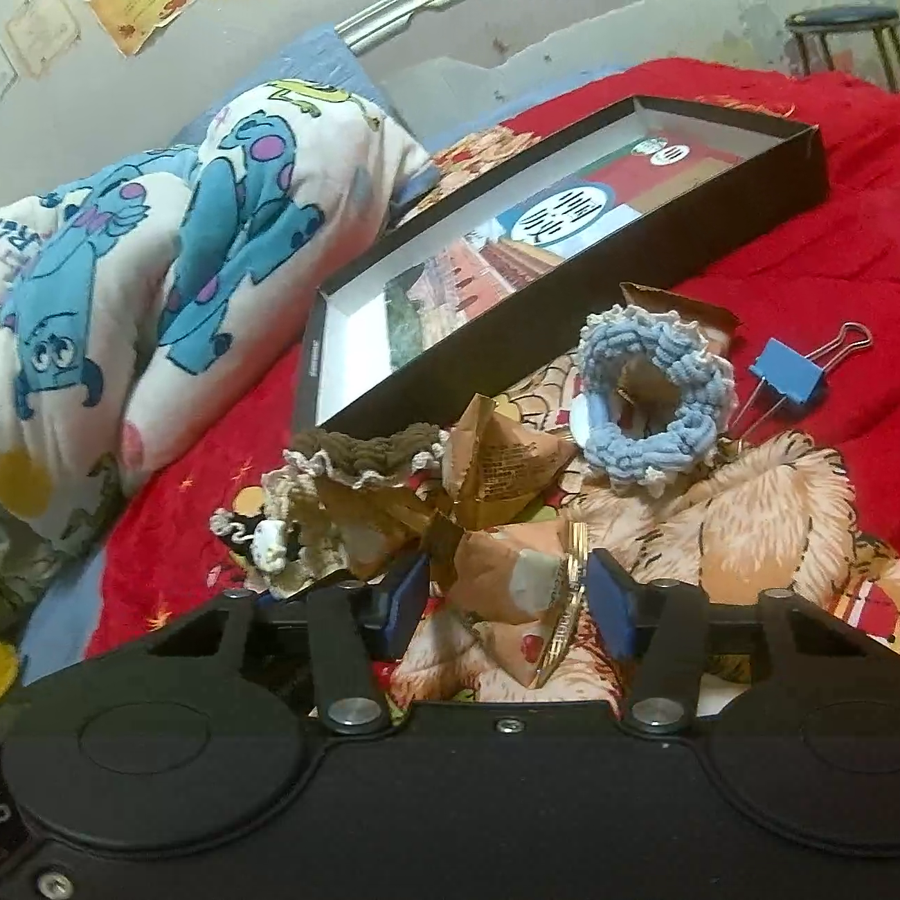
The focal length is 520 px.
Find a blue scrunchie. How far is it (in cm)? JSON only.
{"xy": [657, 451], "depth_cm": 15.6}
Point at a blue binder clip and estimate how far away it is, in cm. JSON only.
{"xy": [792, 374], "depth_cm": 15.4}
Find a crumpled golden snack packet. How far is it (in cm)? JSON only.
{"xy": [505, 582], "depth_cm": 13.2}
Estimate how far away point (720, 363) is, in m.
0.149
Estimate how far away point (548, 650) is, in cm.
13.4
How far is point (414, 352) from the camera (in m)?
0.308
